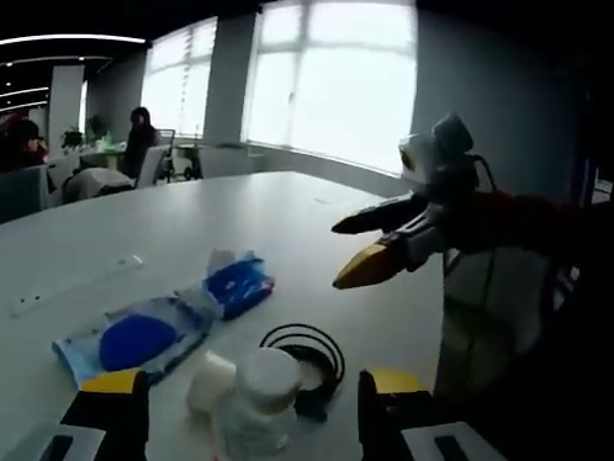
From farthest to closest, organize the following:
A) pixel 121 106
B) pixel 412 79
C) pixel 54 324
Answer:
1. pixel 121 106
2. pixel 412 79
3. pixel 54 324

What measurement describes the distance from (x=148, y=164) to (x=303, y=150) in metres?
1.563

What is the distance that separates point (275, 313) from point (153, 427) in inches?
9.97

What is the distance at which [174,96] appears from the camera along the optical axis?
10.817 feet

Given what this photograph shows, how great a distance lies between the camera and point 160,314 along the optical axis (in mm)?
320

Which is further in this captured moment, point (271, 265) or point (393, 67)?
point (393, 67)

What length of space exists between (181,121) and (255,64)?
1.528 m

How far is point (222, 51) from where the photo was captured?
2.633 metres

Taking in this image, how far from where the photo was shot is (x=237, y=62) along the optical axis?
8.490ft

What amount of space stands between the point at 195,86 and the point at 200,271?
360.2 centimetres

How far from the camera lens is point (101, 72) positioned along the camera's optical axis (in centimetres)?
365.0

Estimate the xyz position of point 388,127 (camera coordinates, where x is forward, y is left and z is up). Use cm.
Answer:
(208.8, -73.6, 89.5)

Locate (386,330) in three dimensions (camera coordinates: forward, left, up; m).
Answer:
(0.396, -0.136, -0.162)

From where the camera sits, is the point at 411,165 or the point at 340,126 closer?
the point at 411,165

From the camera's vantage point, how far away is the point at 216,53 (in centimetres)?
268.6

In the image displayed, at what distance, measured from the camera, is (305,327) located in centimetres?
37.8

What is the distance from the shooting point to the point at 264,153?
2.737 m

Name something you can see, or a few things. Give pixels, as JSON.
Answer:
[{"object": "bottle", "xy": [254, 412]}]
